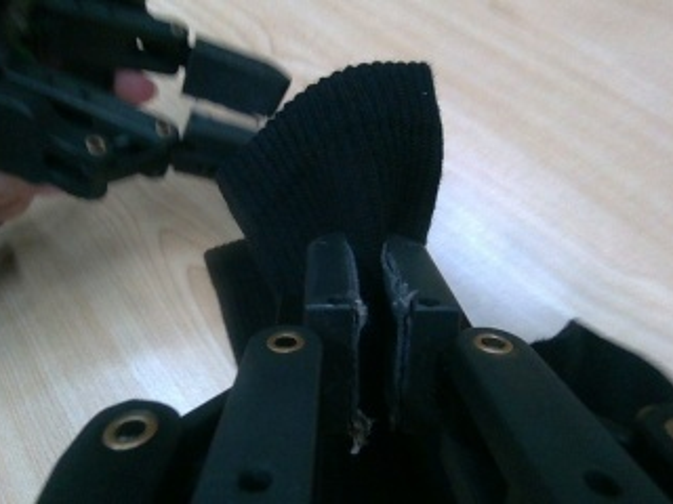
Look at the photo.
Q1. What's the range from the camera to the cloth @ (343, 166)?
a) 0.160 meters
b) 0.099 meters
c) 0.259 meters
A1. b)

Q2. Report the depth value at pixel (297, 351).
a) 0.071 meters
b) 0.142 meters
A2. a)

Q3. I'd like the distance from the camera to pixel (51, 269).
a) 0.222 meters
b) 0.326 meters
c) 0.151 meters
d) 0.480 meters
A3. a)

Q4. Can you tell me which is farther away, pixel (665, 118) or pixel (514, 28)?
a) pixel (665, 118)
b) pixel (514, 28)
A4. b)

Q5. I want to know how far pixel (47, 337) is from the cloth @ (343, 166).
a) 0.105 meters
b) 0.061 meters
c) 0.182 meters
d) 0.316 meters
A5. c)

